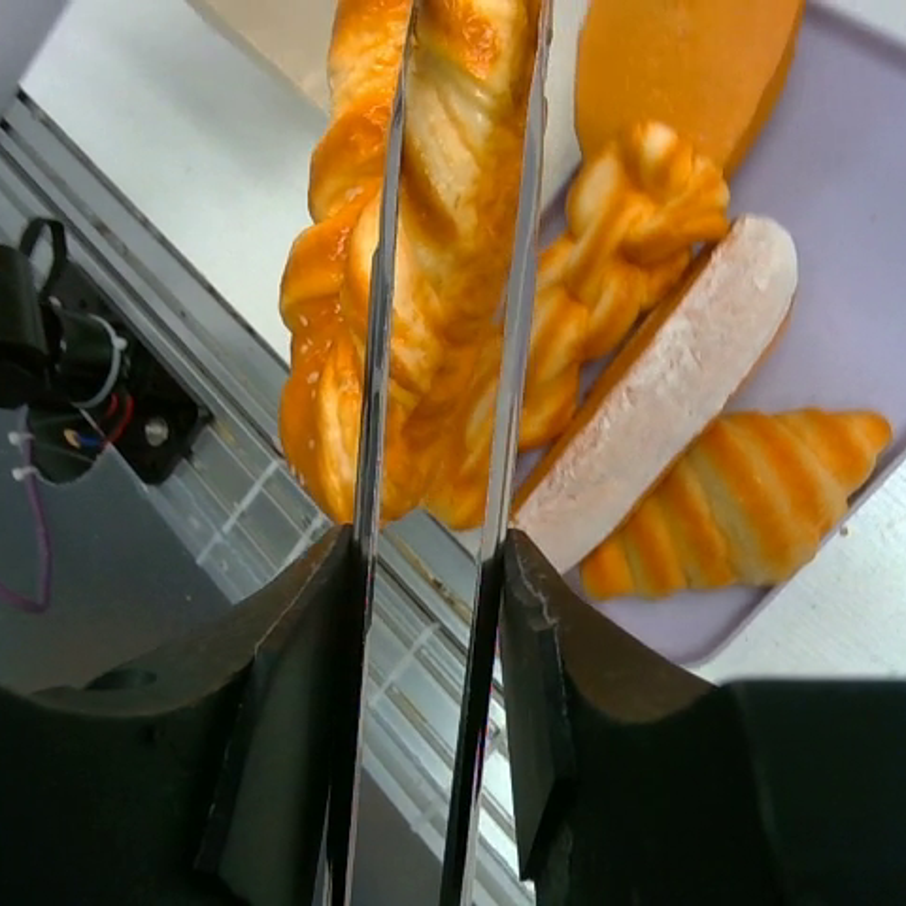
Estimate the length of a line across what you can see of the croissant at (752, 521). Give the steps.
Physical size ~ 7.0 cm
Endpoints: (682, 457), (801, 566)
Apparent size = sqrt((801 - 682)**2 + (566 - 457)**2) = 161 px
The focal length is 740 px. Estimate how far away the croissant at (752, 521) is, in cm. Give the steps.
Depth = focal length * physical size / apparent size = 740 * 7.0 / 161 = 32.2 cm
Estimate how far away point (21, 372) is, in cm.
43.6
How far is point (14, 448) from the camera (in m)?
0.576
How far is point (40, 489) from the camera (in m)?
0.562
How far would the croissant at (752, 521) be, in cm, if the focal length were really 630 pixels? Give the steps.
Depth = focal length * physical size / apparent size = 630 * 7.0 / 161 = 27.4 cm
